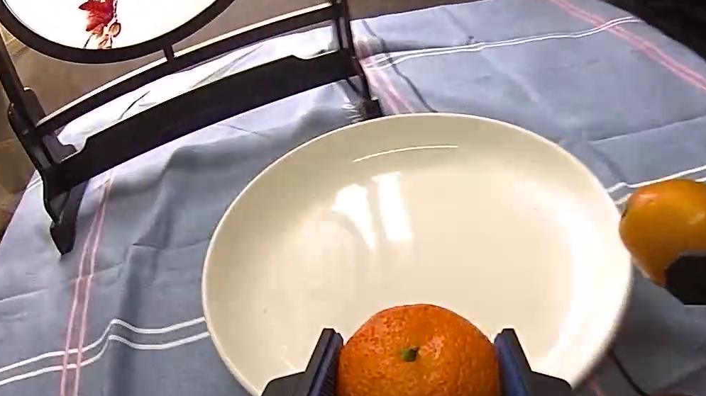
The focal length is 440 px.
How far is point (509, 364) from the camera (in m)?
0.101
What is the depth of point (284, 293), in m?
0.261
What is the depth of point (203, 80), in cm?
50.8
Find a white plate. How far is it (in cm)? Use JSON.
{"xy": [351, 207], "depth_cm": 31.0}
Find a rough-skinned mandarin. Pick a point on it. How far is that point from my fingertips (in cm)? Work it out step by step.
Where the fingertips would meet: pixel (415, 347), depth ~ 13.1 cm
Rough-skinned mandarin: pixel (418, 380), depth ~ 9.5 cm
Ahead = object depth - fingertip depth = 9.5 - 13.1 = -3.6 cm
Right of the fingertips ~ 0.1 cm
Down from the fingertips ~ -0.2 cm
Total distance = sqrt(ahead**2 + right**2 + down**2) = sqrt((-3.6)**2 + 0.1**2 + (-0.2)**2) = 3.6 cm
